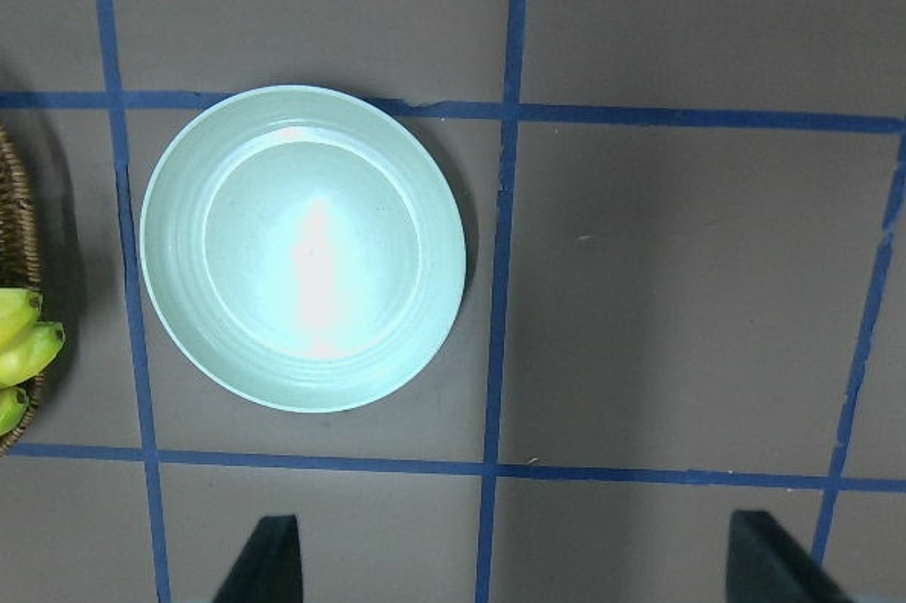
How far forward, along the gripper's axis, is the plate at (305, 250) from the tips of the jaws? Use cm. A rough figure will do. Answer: 30 centimetres.
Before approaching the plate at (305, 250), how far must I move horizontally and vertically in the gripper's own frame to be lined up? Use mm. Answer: Left 116 millimetres; up 42 millimetres.
